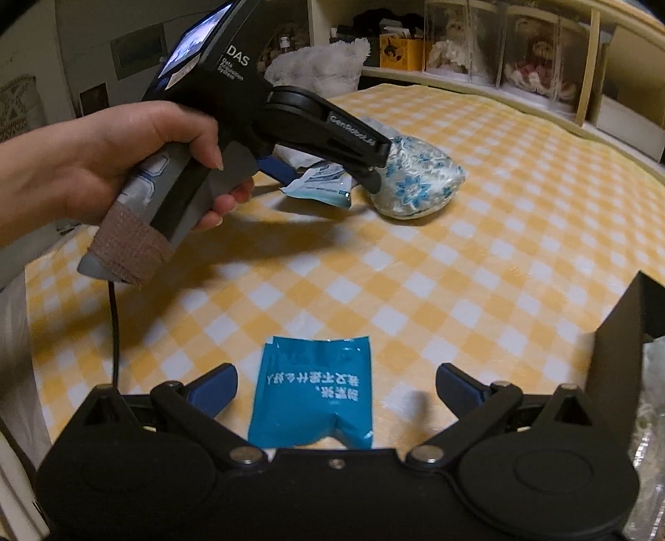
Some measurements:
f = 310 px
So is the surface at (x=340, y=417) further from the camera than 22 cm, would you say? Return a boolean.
False
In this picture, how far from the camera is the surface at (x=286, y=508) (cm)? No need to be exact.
Roughly 4 cm from the viewpoint.
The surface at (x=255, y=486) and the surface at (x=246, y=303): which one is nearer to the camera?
Going with the surface at (x=255, y=486).
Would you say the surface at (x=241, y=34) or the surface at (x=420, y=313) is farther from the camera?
It's the surface at (x=420, y=313).
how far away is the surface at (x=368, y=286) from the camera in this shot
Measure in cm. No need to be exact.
The camera is 22 cm from the surface at (x=368, y=286).
